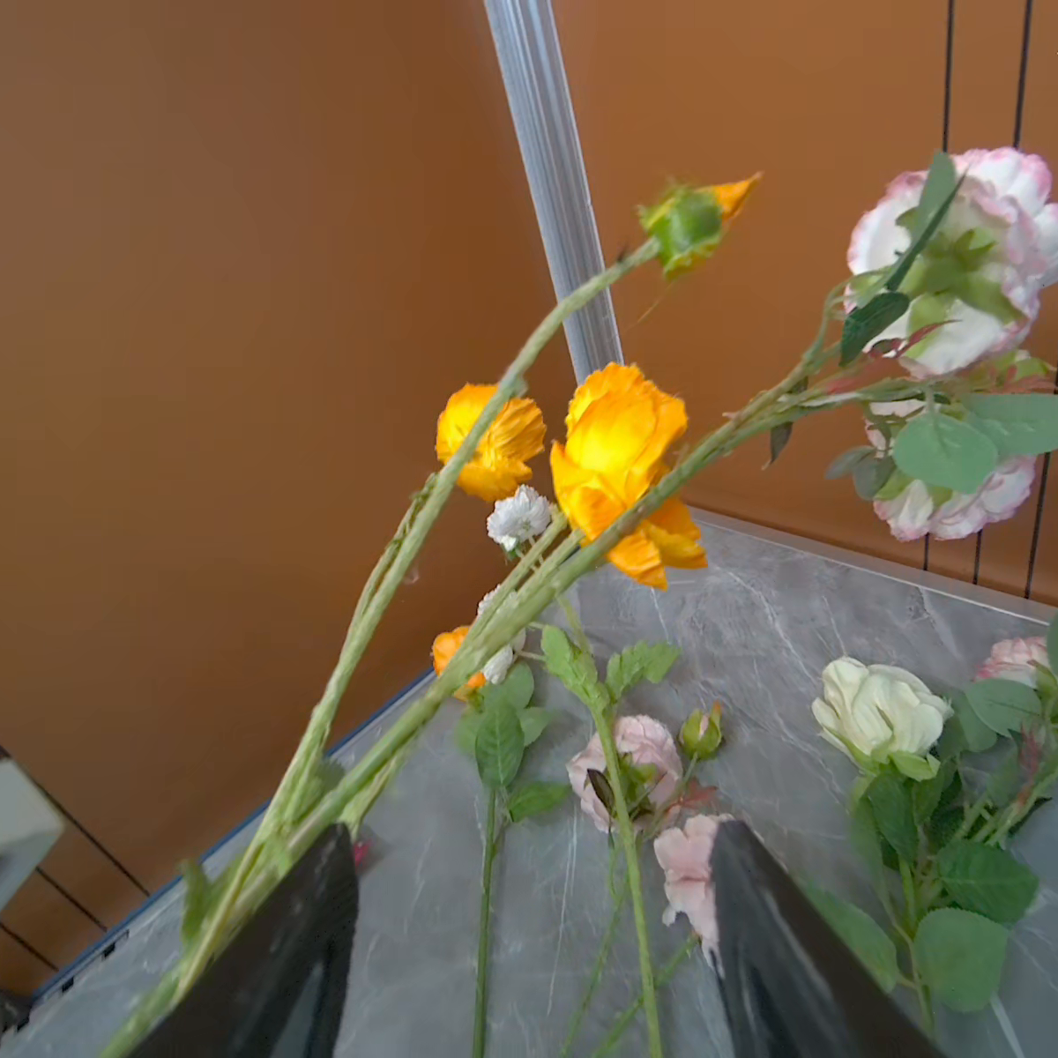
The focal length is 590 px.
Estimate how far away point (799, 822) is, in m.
0.371
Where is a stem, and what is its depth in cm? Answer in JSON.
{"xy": [491, 835], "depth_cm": 41.3}
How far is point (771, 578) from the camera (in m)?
0.556
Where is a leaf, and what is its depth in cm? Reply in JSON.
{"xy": [961, 942], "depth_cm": 27.9}
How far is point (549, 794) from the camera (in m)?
0.409
